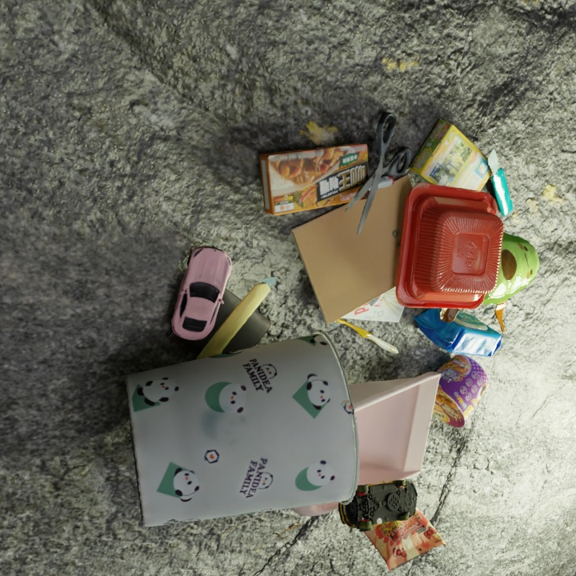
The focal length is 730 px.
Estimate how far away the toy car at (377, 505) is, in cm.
120.1
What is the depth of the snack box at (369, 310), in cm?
112.9
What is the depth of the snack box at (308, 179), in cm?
95.0
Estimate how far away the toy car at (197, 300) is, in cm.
91.4
